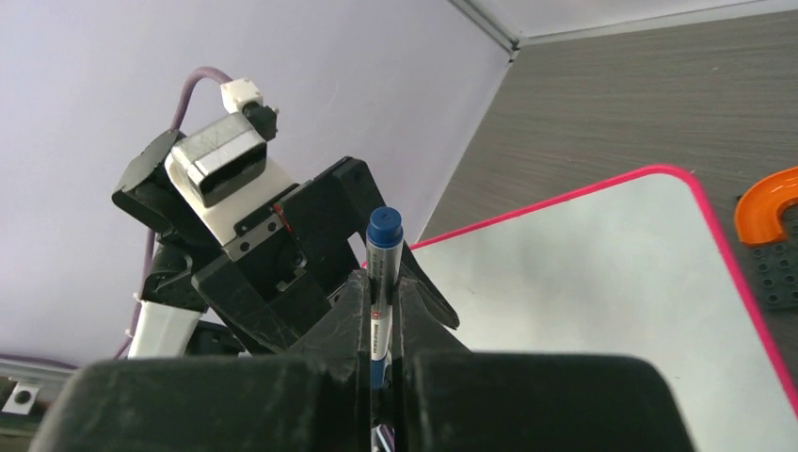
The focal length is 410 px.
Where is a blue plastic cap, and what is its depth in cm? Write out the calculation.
Pixel: (383, 231)
Edge pixels: (384, 206), (384, 248)
Span in pixels = 248 - 206 = 42 px
True span ≈ 1.2 cm
Depth = focal length * true span / span in pixels = 410 * 1.2 / 42 = 11.7 cm
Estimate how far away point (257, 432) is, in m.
0.030
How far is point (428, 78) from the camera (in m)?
0.888
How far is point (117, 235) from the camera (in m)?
0.774
